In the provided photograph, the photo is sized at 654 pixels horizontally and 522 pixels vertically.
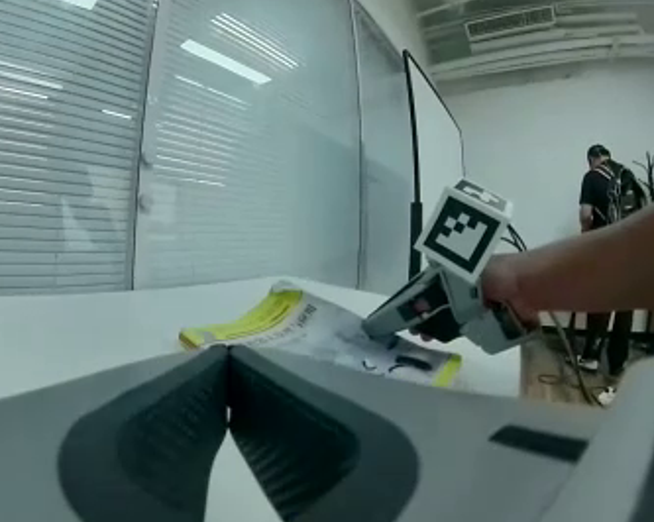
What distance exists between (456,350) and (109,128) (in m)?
0.711

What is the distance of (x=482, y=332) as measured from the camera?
1.016 ft

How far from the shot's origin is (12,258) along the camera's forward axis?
1.050 ft

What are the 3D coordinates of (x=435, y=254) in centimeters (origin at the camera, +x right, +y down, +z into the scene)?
(10.2, -0.5, 29.3)

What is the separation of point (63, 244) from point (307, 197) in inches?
31.43

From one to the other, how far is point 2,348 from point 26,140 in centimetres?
37.2

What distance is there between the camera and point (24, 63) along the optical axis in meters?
0.256

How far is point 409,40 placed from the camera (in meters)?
2.154

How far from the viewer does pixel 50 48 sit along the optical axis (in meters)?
0.286

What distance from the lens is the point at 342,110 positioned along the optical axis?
1.227 metres

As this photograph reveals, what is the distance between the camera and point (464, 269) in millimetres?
281

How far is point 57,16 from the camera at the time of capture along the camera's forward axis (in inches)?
10.88

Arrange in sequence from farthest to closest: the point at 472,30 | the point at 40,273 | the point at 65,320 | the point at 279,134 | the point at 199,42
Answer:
the point at 472,30, the point at 279,134, the point at 199,42, the point at 40,273, the point at 65,320

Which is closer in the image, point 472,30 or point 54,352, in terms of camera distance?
point 54,352

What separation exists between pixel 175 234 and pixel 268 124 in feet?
1.518

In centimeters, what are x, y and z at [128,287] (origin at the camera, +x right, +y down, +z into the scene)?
(-39.9, 7.2, 52.7)

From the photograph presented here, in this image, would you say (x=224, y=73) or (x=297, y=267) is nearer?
(x=224, y=73)

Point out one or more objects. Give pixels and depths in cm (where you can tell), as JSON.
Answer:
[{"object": "person", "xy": [603, 212]}, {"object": "book", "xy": [268, 313], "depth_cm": 41.0}]
